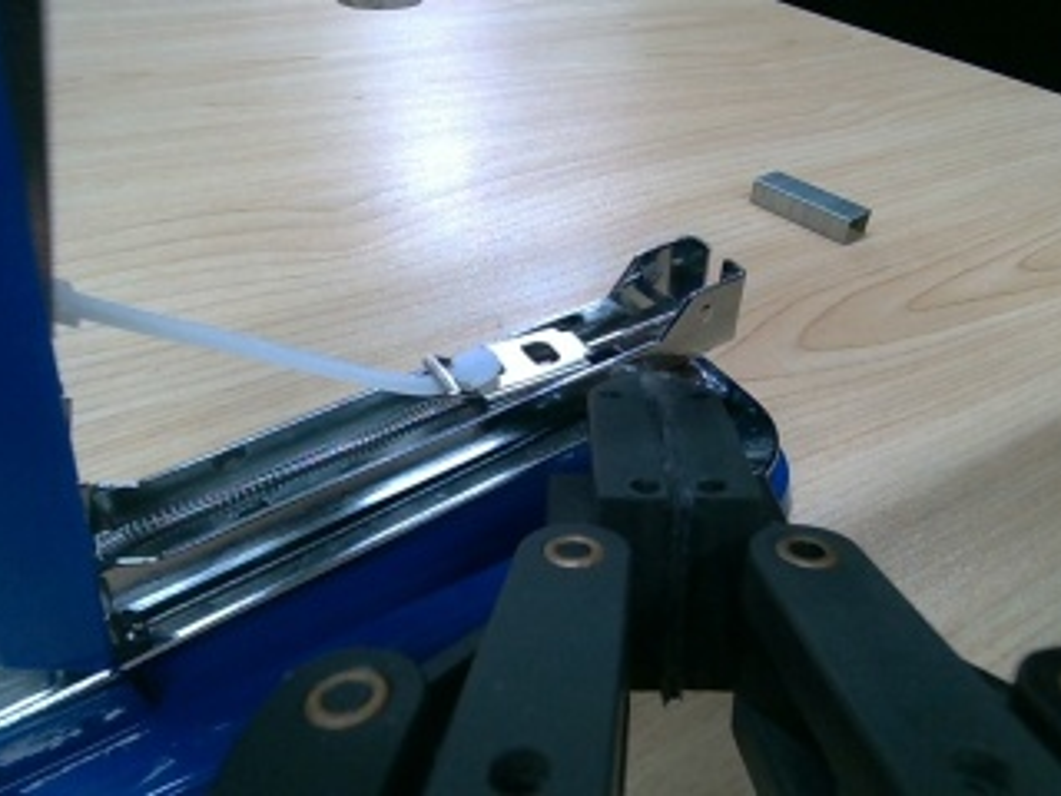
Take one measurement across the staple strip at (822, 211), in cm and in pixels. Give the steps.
Real size ≈ 3.8 cm
Opposite edges: (754, 180), (862, 230)
Apparent size = √((862 − 754)² + (230 − 180)²) = 119 px
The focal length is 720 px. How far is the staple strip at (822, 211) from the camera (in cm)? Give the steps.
Distance from the camera = focal length × real size ÷ apparent size = 720 × 3.8 ÷ 119 = 23.0 cm
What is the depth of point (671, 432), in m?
0.09
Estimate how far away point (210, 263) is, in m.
0.19
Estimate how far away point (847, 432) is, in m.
0.15
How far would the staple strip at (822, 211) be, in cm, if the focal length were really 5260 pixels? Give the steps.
Distance from the camera = focal length × real size ÷ apparent size = 5260 × 3.8 ÷ 119 = 168.0 cm
